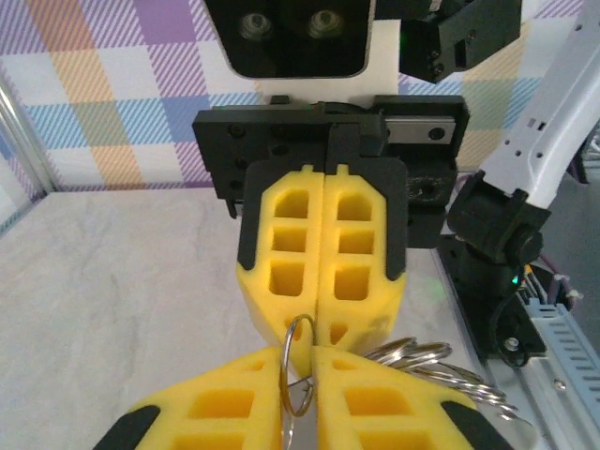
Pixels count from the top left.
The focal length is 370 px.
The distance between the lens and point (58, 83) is 65.8 centimetres.
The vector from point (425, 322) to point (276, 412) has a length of 40.5 centimetres.
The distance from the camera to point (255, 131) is 13.2 centimetres.
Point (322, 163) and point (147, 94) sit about 64.3 centimetres from each other.
